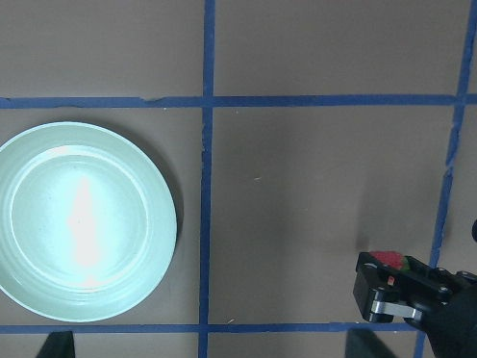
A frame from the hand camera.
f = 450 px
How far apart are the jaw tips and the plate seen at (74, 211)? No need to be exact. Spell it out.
thirty-one centimetres
